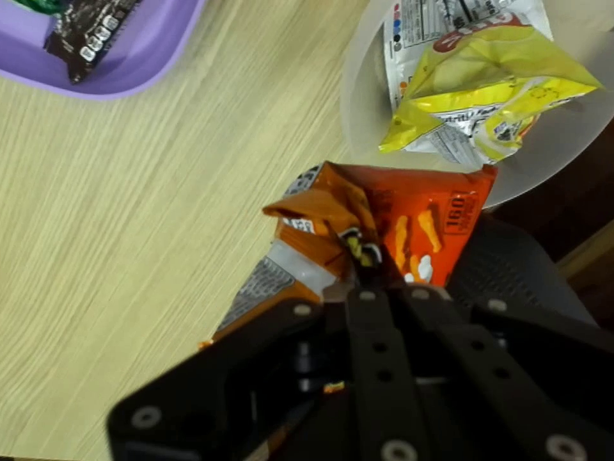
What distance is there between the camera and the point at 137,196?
39.7 cm

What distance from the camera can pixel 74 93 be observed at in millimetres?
297

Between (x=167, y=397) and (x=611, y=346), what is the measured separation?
0.095 meters

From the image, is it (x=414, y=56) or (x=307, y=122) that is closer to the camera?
(x=414, y=56)

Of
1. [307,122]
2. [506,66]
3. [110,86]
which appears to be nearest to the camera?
[506,66]

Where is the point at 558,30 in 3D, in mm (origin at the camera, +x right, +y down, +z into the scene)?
(183, -146, 349)

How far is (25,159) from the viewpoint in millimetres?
351

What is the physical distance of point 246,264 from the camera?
47.9 centimetres

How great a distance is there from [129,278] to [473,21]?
372mm

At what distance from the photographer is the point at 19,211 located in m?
0.379

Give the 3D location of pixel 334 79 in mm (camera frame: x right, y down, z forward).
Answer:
(21, -119, 368)

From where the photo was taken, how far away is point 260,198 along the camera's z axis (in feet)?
1.406

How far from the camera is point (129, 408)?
0.086m

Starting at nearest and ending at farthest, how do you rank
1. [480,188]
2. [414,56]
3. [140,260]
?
[480,188], [414,56], [140,260]

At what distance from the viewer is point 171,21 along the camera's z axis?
0.305 metres

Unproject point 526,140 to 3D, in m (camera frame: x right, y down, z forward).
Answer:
(0.175, -0.072, 0.384)

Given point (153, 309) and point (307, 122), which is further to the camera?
point (153, 309)

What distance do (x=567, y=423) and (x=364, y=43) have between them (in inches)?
9.28

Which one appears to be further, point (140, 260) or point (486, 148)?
point (140, 260)

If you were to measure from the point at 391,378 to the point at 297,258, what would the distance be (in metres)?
0.076

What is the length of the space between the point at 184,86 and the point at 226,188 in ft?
0.331

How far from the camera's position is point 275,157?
0.404 metres
